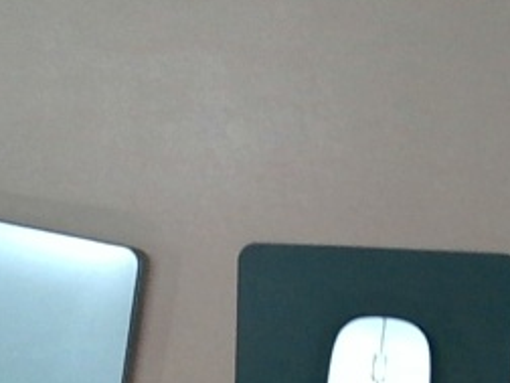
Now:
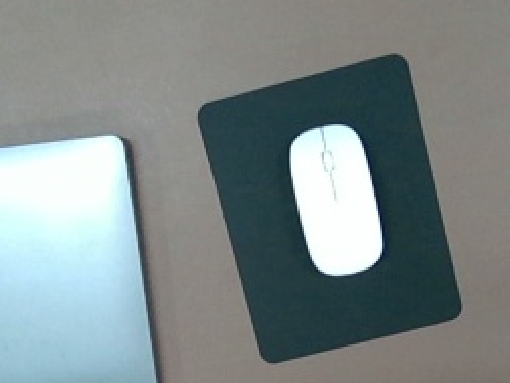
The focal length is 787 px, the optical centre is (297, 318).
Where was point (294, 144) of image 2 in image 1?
[345, 329]
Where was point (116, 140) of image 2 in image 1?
[130, 256]
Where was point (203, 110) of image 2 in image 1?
[248, 249]
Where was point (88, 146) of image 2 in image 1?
[95, 253]
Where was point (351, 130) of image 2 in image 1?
[421, 336]
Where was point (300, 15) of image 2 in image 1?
[402, 170]
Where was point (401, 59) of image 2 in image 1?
out of view
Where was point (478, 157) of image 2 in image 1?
out of view
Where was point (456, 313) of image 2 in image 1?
out of view
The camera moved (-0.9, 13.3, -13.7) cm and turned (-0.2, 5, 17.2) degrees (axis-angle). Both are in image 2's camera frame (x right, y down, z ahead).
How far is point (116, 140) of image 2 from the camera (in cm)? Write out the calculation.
Same point in image 1: (130, 256)
Lens distortion: small
With the camera's turn undone = (130, 256) rotated by (0.2, -5, -17.2) degrees = (46, 316)
Parallax in y = 316 - 140 = 176 px
Pixels from centre = 316 - 318 = -2 px
Depth = (focal length × move down - pixels from centre × move ahead) / parallax = (787 × 13.3 - (-2) × (-13.7)) / 176 = (10467.1 - 27.4) / 176 = 10439.7 / 176 = 59.3 cm
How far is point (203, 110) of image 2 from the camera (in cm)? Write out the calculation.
Same point in image 1: (248, 249)
Lens distortion: small
With the camera's turn undone = (248, 249) rotated by (0.2, -5, -17.2) degrees = (161, 274)
Parallax in y = 274 - 110 = 164 px
Pixels from centre = 274 - 318 = -44 px
Depth = (focal length × move down - pixels from centre × move ahead) / parallax = (787 × 13.3 - (-44) × (-13.7)) / 164 = (10467.1 - 602.8) / 164 = 9864.3 / 164 = 60.1 cm
